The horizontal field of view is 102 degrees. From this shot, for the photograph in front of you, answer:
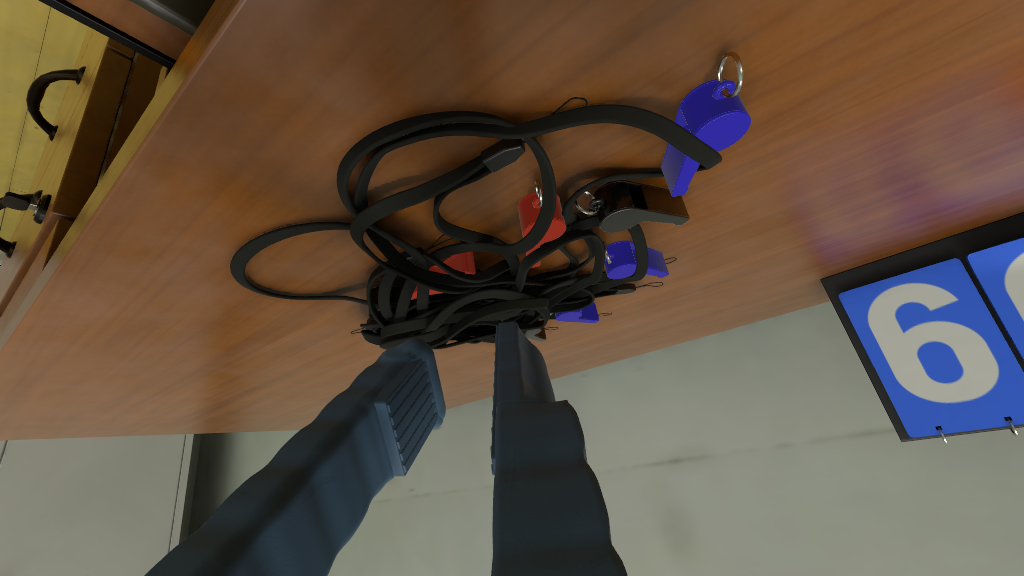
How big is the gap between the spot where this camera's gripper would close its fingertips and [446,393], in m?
0.475

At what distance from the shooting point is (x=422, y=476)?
0.953 metres

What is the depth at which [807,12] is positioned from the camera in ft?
0.431

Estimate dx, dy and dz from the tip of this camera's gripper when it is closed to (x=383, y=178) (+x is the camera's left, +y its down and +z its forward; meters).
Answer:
(0.048, -0.078, -0.020)

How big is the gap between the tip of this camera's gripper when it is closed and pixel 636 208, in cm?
9.4

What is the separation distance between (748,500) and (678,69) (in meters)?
0.607

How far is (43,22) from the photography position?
2.503 ft

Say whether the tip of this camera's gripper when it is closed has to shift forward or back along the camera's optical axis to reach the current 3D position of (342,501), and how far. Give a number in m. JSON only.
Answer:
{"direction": "back", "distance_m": 0.071}

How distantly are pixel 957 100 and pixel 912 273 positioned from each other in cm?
23.2

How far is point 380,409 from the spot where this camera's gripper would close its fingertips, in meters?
0.065

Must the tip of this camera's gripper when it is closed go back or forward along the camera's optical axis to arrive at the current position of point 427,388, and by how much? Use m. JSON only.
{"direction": "back", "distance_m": 0.022}

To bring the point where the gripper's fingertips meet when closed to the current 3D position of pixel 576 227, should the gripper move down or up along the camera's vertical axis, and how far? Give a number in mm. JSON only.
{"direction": "up", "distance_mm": 65}

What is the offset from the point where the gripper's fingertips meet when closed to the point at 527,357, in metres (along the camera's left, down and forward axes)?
(-0.011, -0.006, -0.032)

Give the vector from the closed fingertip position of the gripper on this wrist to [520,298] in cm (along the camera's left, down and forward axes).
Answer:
(-1.1, -2.7, 6.1)

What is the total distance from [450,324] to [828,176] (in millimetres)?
227

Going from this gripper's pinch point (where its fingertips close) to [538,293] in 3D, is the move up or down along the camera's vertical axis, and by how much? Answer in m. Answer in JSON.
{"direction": "up", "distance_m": 0.029}

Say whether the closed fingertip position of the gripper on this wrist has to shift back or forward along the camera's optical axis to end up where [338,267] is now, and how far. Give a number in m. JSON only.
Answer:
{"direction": "forward", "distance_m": 0.041}

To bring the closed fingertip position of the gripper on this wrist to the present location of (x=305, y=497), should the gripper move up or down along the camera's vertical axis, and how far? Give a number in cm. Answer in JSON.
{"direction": "down", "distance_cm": 2.1}

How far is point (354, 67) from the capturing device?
12.4cm

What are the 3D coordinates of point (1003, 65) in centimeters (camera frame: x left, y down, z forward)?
(-19.9, -9.0, 16.7)
